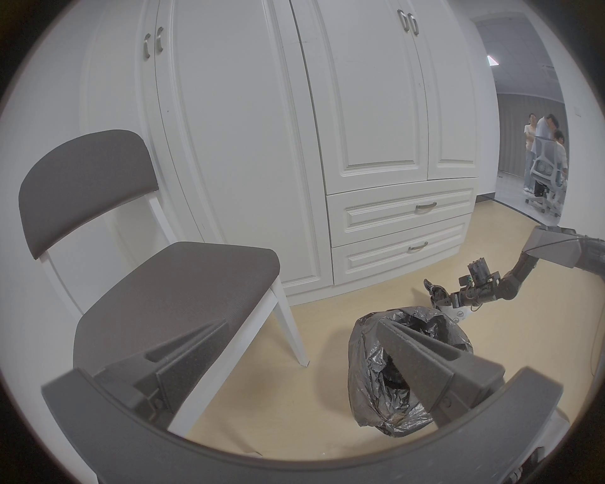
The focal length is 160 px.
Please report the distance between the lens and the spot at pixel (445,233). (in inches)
It's 24.3 inches away.
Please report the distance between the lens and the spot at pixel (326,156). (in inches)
It's 16.2 inches away.
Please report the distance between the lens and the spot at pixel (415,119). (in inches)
It's 14.8 inches away.
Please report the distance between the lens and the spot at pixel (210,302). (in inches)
It's 7.0 inches away.
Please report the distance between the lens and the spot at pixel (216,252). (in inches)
It's 11.4 inches away.
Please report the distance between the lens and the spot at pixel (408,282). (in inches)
It's 26.3 inches away.
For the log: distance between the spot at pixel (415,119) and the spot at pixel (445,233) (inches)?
About 20.8 inches, straight-line.
